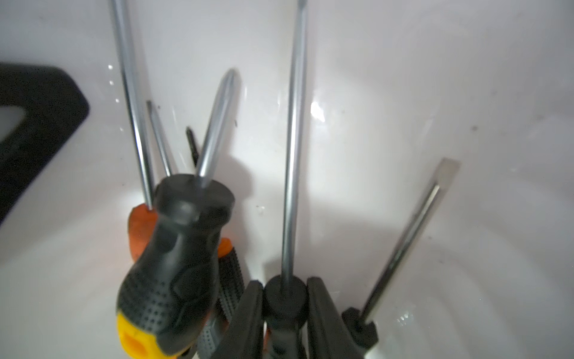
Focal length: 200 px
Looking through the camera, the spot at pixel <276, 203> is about 3.6 inches away.
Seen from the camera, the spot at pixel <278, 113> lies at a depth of 3.0 inches.
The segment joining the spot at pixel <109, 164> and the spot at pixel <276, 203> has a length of 3.1 inches.
